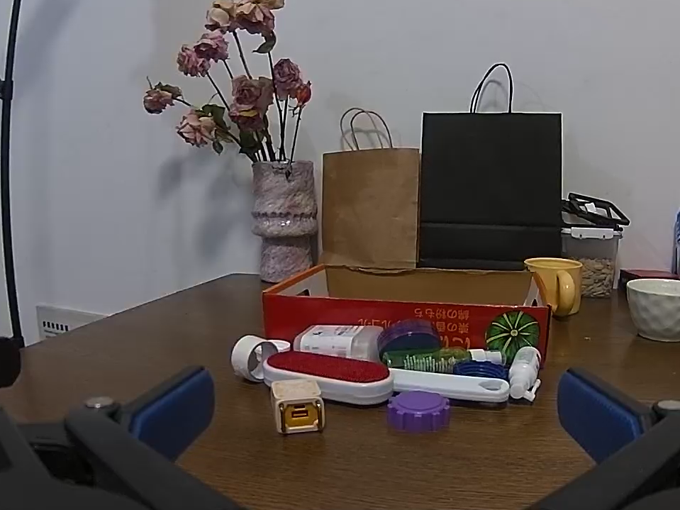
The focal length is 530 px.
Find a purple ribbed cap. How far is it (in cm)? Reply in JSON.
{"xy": [419, 411], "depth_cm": 41.9}
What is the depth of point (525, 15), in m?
0.957
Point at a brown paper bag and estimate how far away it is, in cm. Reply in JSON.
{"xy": [369, 207], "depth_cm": 101.4}
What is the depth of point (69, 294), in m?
1.330
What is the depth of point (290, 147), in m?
1.105
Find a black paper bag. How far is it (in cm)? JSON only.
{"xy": [490, 189], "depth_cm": 91.1}
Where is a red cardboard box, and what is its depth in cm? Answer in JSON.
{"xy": [408, 315], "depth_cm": 57.3}
